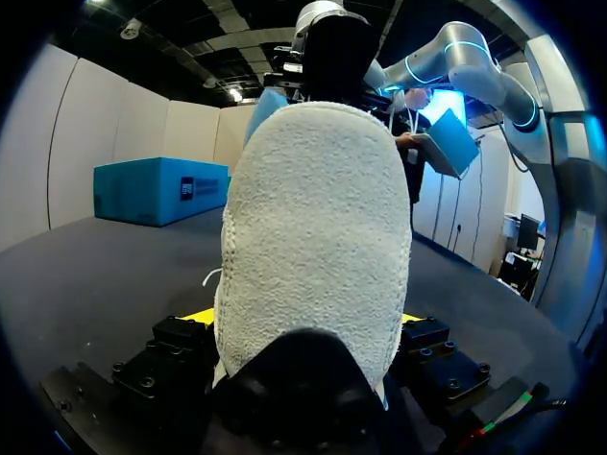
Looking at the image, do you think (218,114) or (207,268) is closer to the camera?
(207,268)

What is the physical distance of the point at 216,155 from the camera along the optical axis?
2.582 metres

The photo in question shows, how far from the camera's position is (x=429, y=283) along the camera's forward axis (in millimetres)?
225

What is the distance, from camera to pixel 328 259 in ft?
0.180

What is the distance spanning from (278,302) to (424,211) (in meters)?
2.293

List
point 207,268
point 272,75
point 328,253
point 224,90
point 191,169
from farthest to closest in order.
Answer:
point 224,90 > point 191,169 > point 207,268 > point 272,75 > point 328,253

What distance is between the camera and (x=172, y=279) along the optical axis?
6.81 inches

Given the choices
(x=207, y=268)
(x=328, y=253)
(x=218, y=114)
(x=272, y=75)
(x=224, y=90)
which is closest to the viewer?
(x=328, y=253)

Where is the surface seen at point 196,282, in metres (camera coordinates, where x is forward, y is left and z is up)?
(0.179, 0.108, -0.055)

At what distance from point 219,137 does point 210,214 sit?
256.3 cm

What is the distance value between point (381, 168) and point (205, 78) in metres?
6.106

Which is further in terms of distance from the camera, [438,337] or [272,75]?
[272,75]

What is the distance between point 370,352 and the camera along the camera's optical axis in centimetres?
5.3

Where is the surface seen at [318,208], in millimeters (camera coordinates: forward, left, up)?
(56, -4, 5)

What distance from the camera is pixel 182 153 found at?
2.144m

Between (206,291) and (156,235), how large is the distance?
0.698 feet

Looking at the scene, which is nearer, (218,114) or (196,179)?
(196,179)

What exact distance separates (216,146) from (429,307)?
9.930 ft

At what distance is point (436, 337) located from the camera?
0.061 metres

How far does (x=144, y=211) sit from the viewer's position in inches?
12.85

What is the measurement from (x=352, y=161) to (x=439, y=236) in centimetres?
245.7

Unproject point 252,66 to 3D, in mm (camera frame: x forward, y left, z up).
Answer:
(3880, 1306, 4138)

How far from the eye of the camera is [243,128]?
2422 mm
